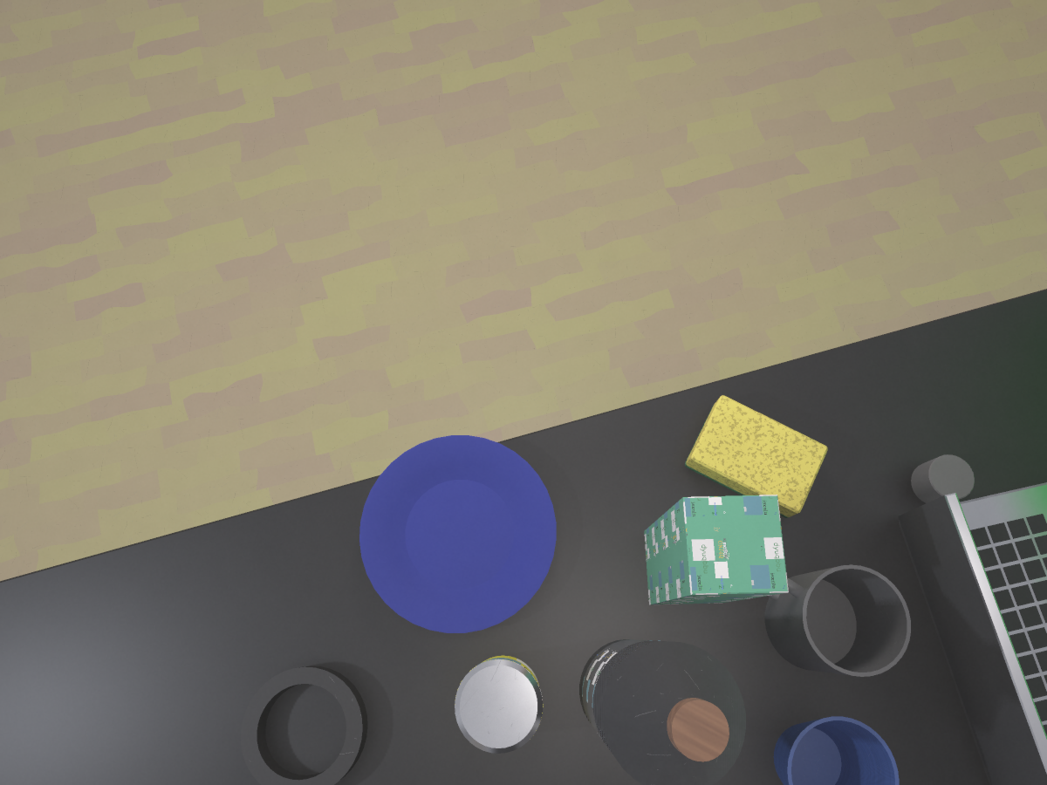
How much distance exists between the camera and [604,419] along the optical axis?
0.80 metres

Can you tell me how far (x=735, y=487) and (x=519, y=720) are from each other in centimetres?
29.6

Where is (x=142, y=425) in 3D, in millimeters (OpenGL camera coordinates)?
(-809, -69, -1739)

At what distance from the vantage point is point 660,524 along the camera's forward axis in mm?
676

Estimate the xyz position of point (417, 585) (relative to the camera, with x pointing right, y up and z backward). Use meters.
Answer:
(-0.096, -0.176, -0.744)

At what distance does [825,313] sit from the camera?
1.81 m

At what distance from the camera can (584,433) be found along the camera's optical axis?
2.600 ft

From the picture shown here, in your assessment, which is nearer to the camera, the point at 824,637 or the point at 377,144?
the point at 824,637

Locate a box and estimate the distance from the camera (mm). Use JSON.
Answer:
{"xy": [716, 550], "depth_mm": 565}

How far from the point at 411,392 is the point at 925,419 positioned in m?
1.15

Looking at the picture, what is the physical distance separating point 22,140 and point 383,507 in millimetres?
1731

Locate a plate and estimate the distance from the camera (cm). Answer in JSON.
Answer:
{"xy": [457, 534], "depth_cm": 76.2}

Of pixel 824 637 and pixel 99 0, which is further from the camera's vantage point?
pixel 99 0

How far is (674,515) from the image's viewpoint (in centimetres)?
61.2

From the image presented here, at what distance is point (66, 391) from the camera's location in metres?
1.76

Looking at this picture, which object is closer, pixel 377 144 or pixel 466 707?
pixel 466 707

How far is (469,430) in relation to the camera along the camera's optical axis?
1.73 m

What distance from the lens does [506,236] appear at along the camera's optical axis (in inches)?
73.29

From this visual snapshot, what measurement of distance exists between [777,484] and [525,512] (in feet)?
0.76
